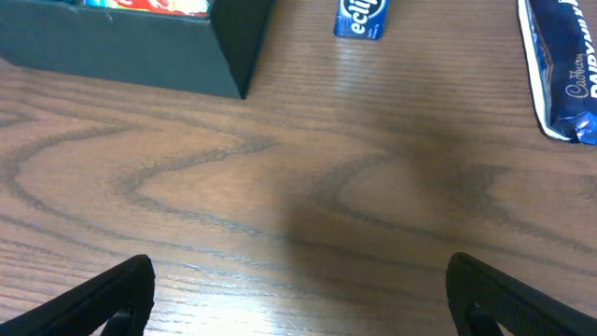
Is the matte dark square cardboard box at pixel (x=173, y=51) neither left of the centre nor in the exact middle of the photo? no
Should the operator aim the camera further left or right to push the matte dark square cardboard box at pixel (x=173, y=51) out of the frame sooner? right
